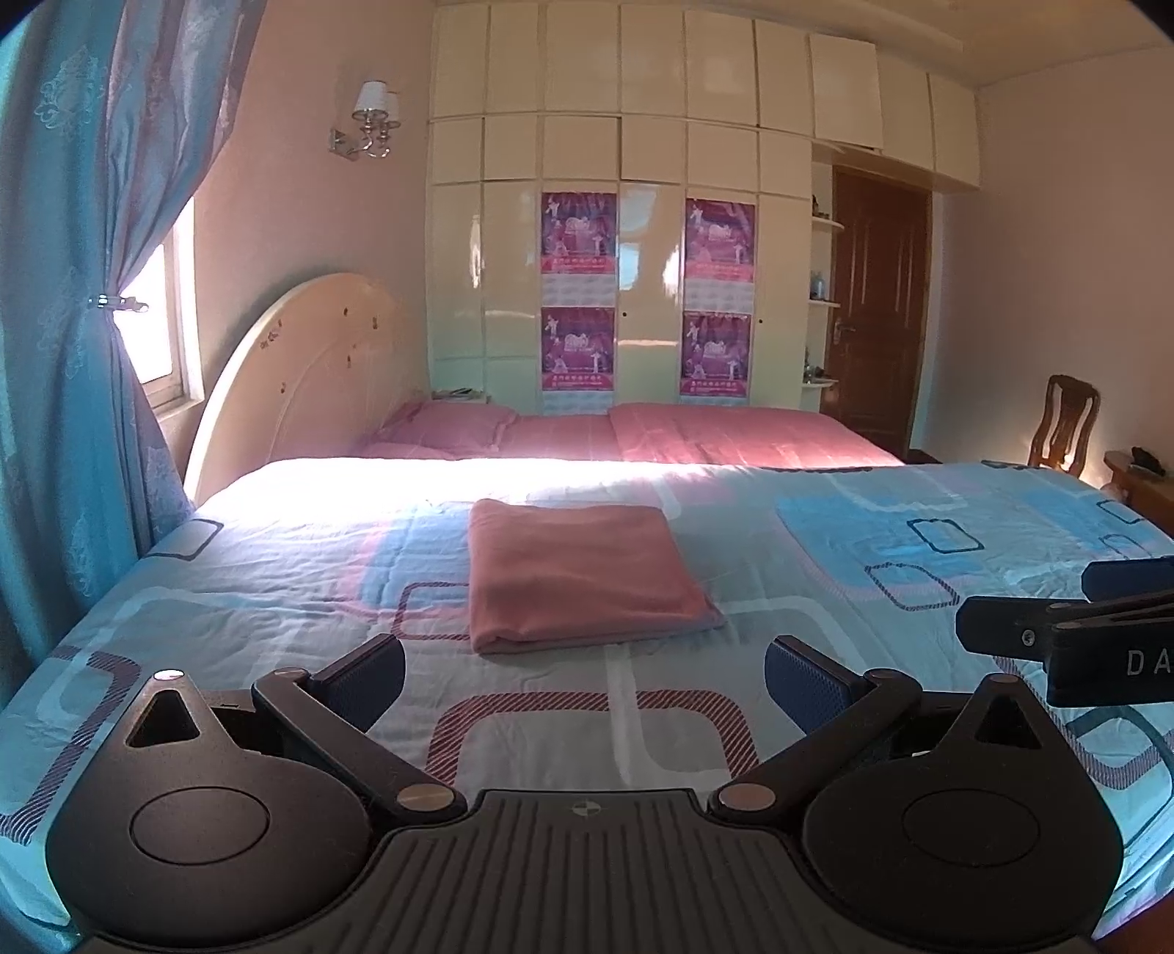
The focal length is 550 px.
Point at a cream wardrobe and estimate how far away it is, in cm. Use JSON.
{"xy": [646, 257], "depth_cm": 270.5}
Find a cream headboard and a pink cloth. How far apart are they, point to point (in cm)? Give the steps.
Cream headboard: at (309, 368), depth ≈ 137.8 cm
Pink cloth: at (580, 577), depth ≈ 59.7 cm
Gap in the image plane ≈ 93.1 cm
Depth gap = 137.8 − 59.7 = 78.1 cm
Straight-line distance = √(gap in the image plane² + depth gap²) = √(93.1² + 78.1²) = 121.5 cm
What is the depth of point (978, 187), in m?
2.48
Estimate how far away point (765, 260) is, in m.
2.73
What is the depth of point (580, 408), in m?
3.03
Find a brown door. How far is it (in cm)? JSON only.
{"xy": [877, 316], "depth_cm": 330.1}
